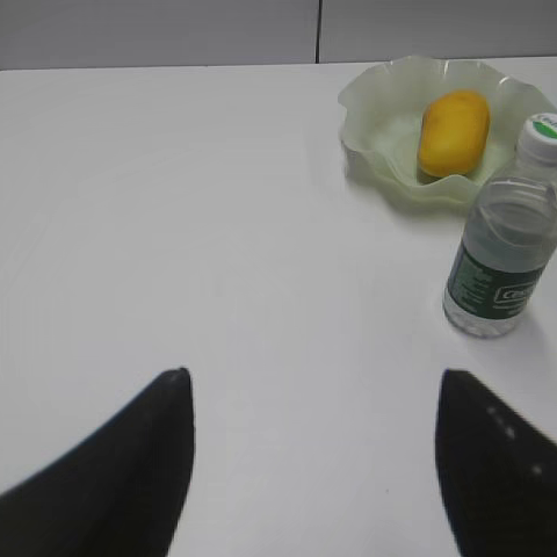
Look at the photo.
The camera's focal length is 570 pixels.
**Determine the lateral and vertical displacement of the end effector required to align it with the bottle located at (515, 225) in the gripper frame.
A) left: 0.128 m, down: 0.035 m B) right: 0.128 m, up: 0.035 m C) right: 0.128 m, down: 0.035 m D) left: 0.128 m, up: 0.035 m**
C)

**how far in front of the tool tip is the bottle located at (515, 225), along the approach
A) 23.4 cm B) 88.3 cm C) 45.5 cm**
A)

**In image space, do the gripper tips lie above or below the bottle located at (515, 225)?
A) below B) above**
A)

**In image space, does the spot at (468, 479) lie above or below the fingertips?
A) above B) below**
B)

